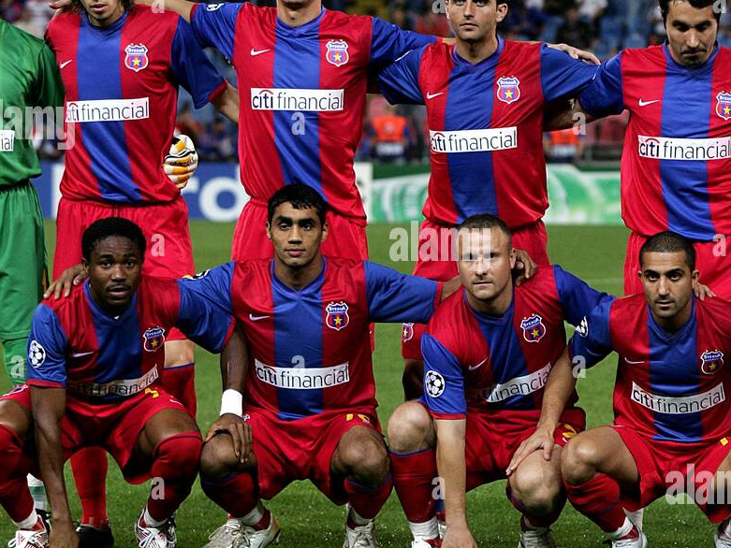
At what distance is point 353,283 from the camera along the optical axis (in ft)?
19.0

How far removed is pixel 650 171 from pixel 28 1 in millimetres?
18435

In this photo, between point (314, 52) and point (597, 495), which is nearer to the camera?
point (597, 495)

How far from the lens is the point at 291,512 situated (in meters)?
6.67

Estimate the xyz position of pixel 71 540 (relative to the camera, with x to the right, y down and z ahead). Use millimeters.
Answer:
(-994, 901, 5345)

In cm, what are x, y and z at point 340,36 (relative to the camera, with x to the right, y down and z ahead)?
(-10, -95, 630)

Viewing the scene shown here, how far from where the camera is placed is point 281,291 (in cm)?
579

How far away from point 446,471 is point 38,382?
4.82 ft

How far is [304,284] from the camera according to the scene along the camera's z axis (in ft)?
19.0

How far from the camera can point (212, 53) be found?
69.3 ft

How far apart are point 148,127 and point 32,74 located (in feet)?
1.60

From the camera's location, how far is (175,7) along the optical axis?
648 centimetres

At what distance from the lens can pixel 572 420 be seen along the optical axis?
19.1 ft

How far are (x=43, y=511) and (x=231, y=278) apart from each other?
1.25m

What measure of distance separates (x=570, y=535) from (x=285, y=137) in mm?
1959

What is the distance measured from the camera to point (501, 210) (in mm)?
6191

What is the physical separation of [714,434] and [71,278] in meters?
2.37

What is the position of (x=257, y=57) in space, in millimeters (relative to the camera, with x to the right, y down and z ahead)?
(-430, -868, 6310)

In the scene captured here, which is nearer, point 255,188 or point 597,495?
point 597,495

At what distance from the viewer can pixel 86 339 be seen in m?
5.64
